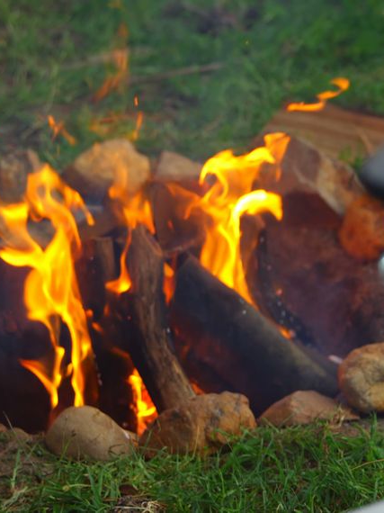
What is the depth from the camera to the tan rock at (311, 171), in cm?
311.7
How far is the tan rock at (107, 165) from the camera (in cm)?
320.7
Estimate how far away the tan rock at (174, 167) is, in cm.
314.1
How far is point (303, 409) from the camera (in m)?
2.430
